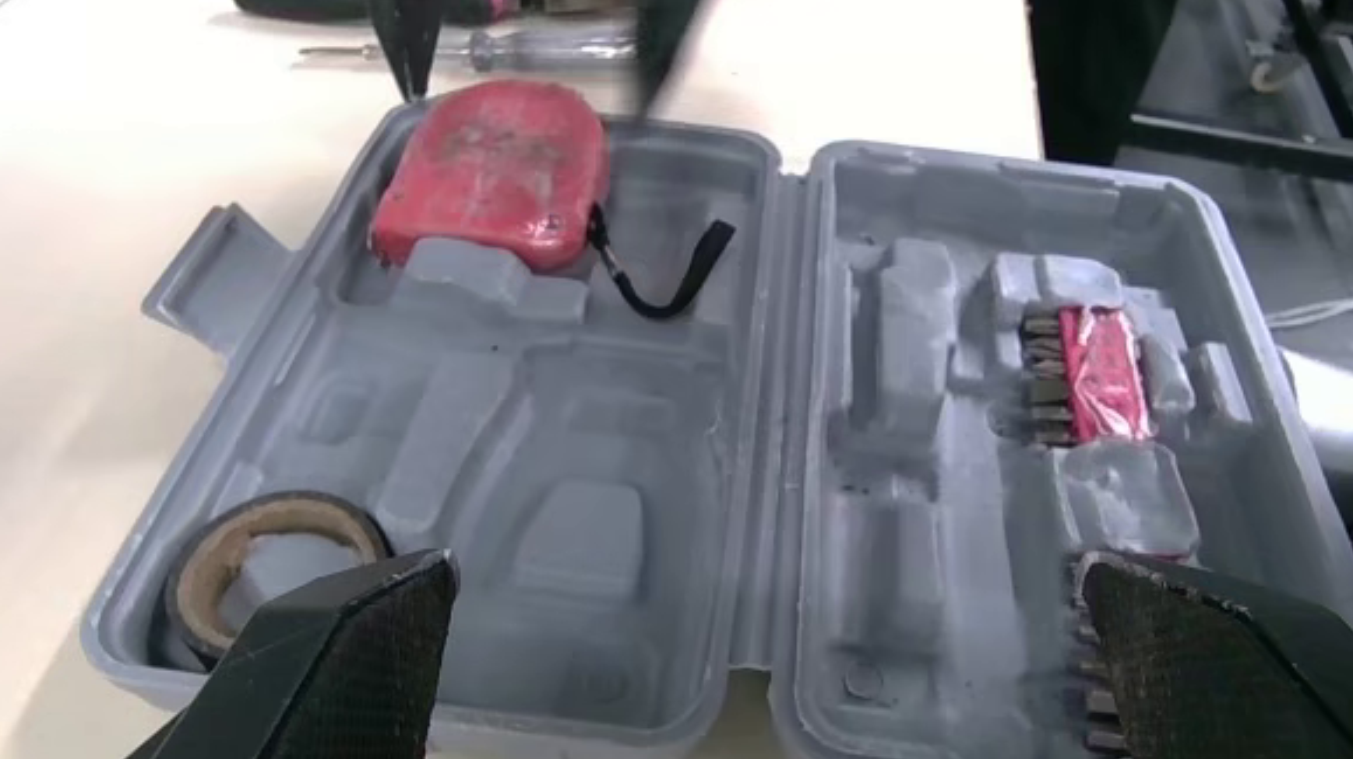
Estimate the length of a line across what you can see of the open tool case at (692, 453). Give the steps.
Actual span ~ 25.0 cm
Edge pixels: (213, 398), (1339, 528)
Apparent span = sqrt((1339 - 213)**2 + (528 - 398)**2) = 1133 px
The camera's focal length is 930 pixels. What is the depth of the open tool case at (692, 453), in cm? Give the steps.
Depth = focal length * actual span / apparent span = 930 * 25.0 / 1133 = 20.5 cm
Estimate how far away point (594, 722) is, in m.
0.172
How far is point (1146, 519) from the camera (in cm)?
19.7
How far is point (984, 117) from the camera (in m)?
0.327
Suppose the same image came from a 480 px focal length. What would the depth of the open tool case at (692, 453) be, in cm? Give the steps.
Depth = focal length * actual span / apparent span = 480 * 25.0 / 1133 = 10.6 cm
